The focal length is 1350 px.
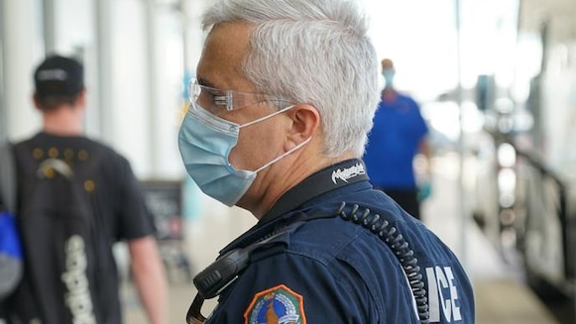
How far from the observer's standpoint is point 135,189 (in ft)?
16.0

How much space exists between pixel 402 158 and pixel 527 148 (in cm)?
365

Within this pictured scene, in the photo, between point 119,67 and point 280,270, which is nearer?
point 280,270

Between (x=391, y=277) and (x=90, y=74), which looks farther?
(x=90, y=74)

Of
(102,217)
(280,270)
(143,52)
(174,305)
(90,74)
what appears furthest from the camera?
(143,52)

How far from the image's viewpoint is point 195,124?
2.46 metres

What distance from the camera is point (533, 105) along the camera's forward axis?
13394 mm

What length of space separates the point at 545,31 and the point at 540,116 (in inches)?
31.6

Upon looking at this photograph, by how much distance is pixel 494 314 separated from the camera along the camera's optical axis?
11719mm

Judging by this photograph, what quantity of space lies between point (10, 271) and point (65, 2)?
31.8 feet

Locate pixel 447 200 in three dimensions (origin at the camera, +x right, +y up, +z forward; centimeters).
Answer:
(371, -90, 3151)

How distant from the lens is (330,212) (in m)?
2.19

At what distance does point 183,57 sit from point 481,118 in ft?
21.1

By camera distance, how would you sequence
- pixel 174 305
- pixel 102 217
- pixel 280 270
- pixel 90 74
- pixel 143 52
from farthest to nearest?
pixel 143 52 > pixel 90 74 > pixel 174 305 > pixel 102 217 > pixel 280 270

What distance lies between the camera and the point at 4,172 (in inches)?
186

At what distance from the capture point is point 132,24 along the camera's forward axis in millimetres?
18869

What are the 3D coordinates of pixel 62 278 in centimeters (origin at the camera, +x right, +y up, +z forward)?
(-79, -41, 473)

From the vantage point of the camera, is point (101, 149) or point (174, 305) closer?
point (101, 149)

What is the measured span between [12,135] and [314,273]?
278 inches

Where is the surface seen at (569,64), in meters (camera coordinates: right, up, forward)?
(2.32, 0.80, 11.20)

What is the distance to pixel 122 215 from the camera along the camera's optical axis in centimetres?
487

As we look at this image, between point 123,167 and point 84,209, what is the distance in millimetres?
218

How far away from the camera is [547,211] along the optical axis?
12096mm
